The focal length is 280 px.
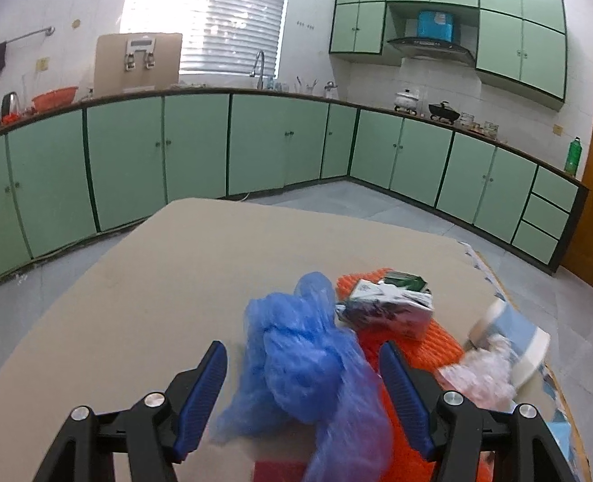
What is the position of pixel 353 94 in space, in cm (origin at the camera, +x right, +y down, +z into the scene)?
(63.2, -171.0, 281.9)

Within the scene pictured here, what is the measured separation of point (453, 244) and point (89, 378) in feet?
1.64

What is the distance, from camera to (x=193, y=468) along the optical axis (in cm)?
11.0

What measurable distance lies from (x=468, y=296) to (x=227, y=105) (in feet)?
5.33

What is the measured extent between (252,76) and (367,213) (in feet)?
4.64

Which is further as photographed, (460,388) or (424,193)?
(424,193)

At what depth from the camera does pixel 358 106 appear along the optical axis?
2.31 meters

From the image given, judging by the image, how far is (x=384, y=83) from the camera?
2.52 meters

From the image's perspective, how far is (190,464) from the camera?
11.2cm

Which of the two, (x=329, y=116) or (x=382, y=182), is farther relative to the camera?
(x=382, y=182)

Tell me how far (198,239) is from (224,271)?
8.2 cm

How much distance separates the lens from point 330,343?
12.3 centimetres

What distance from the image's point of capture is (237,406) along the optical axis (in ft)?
0.45

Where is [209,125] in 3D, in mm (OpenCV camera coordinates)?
(-506, -689, 1475)

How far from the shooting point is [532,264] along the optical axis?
1.53 m

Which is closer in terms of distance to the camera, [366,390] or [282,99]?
[366,390]

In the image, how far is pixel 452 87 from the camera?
2.04m

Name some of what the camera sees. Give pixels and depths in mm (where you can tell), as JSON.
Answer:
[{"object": "orange foam net", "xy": [420, 344]}, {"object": "crumpled blue plastic bag", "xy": [303, 383], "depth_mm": 110}, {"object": "green-and-white carton", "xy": [389, 306], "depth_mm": 149}, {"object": "beige table cover", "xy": [144, 302], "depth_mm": 230}]
